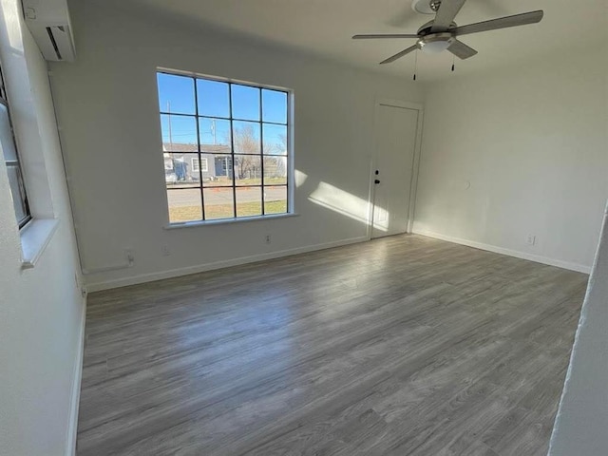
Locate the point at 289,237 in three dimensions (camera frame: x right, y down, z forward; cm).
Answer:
(-20, 14, 412)

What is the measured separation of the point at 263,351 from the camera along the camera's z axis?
80.9 inches

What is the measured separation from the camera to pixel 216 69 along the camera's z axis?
321 centimetres

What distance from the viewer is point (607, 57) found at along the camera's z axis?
3.24 m

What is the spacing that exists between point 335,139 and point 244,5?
2.08 meters

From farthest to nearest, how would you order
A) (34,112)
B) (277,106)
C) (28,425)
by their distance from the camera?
(277,106) → (34,112) → (28,425)

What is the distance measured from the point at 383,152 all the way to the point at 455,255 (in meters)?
1.92

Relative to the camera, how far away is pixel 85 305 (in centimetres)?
262

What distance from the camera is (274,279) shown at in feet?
10.8

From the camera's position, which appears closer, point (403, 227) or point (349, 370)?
point (349, 370)

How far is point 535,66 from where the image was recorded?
3.78m

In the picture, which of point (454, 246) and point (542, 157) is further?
point (454, 246)

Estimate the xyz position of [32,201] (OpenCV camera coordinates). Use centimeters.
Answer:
(-145, -14, 161)

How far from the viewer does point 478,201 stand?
4570 mm

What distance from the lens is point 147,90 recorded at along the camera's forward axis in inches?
114

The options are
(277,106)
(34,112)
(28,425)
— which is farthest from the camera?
(277,106)

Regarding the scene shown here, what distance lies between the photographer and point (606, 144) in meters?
3.33

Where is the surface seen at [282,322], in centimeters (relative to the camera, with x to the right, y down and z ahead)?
(-17, 77, 243)

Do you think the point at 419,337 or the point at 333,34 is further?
the point at 333,34

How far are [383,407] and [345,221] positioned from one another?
10.6 feet

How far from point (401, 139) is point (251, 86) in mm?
2686

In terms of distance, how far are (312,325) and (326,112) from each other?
2.92 meters

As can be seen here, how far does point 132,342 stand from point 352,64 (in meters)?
4.05
